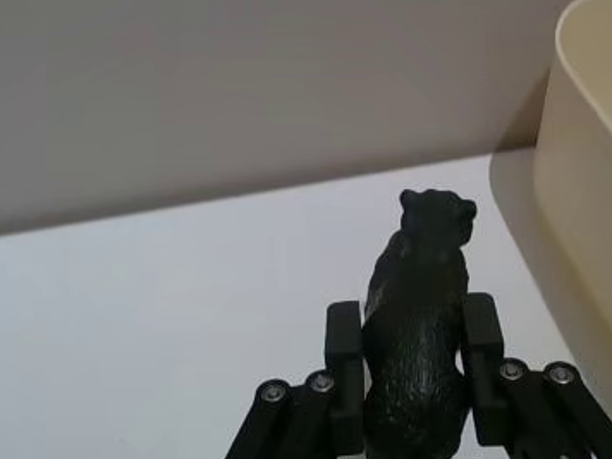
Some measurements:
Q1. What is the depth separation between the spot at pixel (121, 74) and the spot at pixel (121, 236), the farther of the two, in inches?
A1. Around 1.7 inches.

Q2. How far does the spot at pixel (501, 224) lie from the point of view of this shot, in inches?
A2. Around 11.8 inches.

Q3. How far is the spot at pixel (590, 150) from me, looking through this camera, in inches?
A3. Around 9.2 inches.

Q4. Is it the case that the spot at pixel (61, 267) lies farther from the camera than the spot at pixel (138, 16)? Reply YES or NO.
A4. YES.

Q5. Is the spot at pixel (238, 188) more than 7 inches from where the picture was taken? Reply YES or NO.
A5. YES.

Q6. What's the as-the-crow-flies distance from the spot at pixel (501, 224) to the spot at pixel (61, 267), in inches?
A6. Around 7.4 inches.

